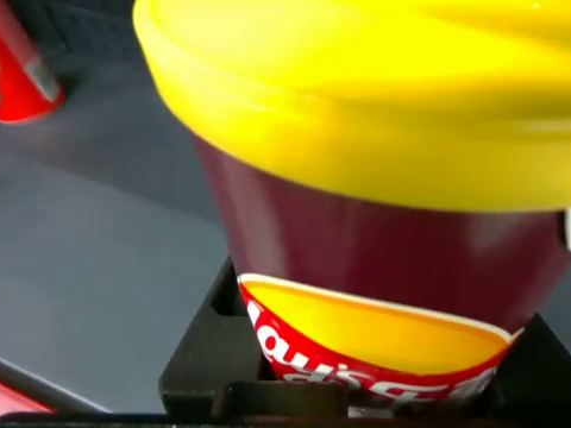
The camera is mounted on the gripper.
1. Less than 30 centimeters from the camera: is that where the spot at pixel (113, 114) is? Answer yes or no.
no
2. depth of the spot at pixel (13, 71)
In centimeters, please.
Its depth is about 35.1 centimeters.
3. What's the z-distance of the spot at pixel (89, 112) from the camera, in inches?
15.6 inches.
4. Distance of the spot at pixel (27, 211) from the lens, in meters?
Roughly 0.319 meters from the viewpoint.
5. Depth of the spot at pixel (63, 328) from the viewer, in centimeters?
25.6 centimeters from the camera.
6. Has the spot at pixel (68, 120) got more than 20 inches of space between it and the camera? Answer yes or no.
no
